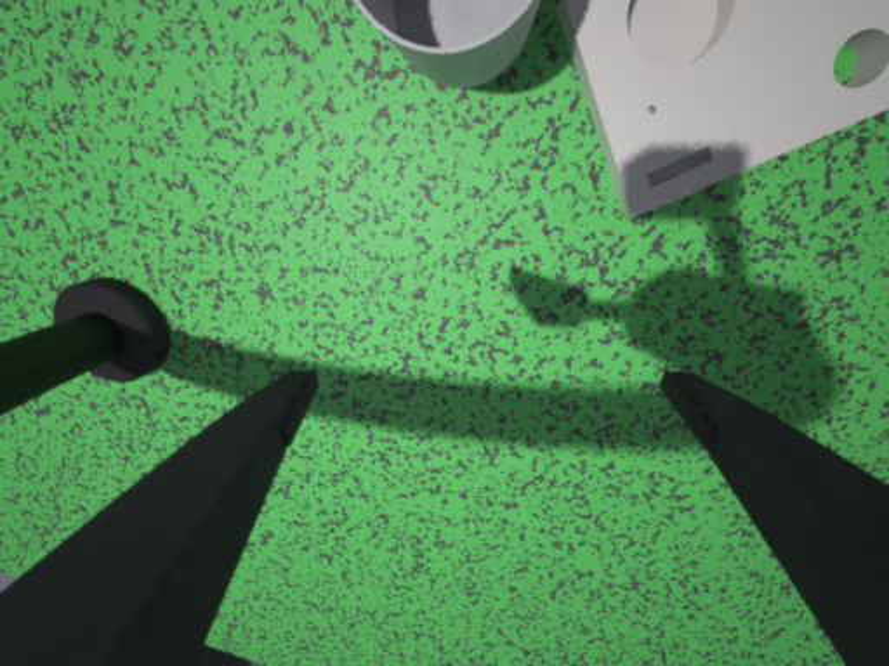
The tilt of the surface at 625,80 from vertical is 90 degrees.
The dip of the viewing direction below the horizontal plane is 68 degrees.
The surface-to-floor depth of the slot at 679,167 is 11 millimetres.
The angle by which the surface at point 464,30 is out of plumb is 90 degrees.
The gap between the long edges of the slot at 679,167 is 9 millimetres.
